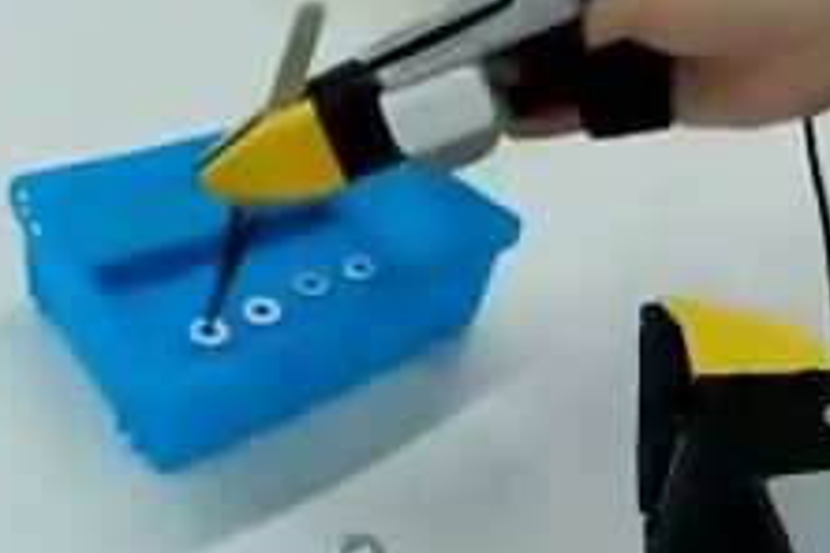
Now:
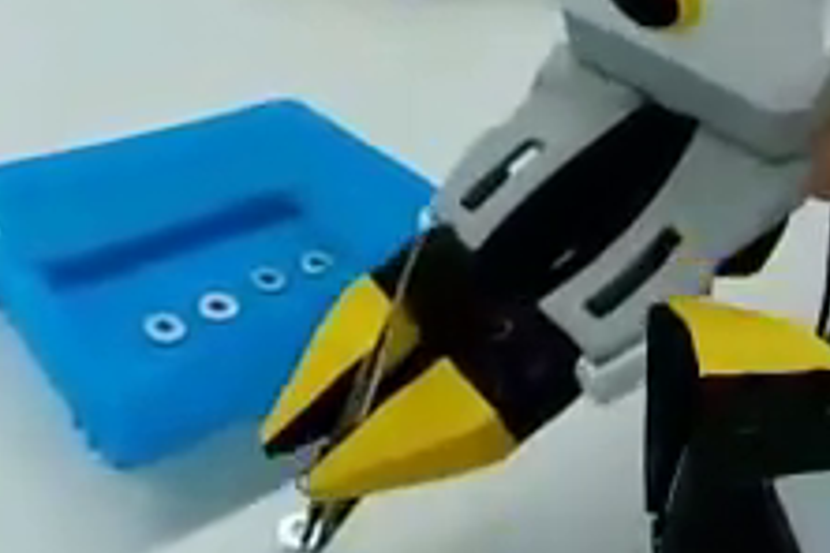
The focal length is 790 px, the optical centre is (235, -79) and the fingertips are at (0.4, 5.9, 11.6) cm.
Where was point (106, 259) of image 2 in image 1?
[152, 263]
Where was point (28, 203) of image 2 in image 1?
[73, 207]
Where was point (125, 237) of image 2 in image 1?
[170, 241]
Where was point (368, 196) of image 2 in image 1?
[410, 203]
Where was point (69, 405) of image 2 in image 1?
[113, 408]
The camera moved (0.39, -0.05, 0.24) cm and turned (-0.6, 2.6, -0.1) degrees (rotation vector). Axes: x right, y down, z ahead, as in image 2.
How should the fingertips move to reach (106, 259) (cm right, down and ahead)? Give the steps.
Match in image 1: (152, 263)
Lens distortion: too large to triangulate
Depth ~ 30.6 cm
Right of the camera ~ -5.4 cm
Down from the camera ~ 14.1 cm
From the fingertips = (right, down, depth) - fingertips = (-5.4, 14.1, 30.6) - (0.4, 5.9, 11.6) = (-5.8, 8.2, 19.0) cm
Is that point where the fingertips would close? no
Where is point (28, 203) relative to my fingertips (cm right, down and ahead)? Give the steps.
Match in image 1: (73, 207)
Lens distortion: too large to triangulate
Depth ~ 28.5 cm
Right of the camera ~ -8.0 cm
Down from the camera ~ 10.9 cm
From the fingertips = (right, down, depth) - fingertips = (-8.0, 10.9, 28.5) - (0.4, 5.9, 11.6) = (-8.4, 5.0, 16.9) cm
Is that point where the fingertips would close? no
